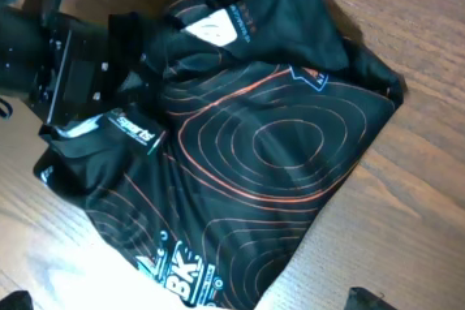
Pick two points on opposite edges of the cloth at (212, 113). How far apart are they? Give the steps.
Physical size ~ 18.6 cm
Edge pixels: (125, 51), (329, 196)
Size in the image = sqrt((329 - 125)**2 + (196 - 51)**2) = 250 px
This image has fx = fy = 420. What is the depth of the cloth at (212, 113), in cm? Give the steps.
Distance = focal length * physical size / size in the image = 420 * 18.6 / 250 = 31.2 cm
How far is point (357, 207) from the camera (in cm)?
31.7
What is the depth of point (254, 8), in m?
0.30
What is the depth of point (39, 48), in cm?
26.1
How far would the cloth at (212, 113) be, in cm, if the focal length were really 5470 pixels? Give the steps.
Distance = focal length * physical size / size in the image = 5470 * 18.6 / 250 = 407.0 cm
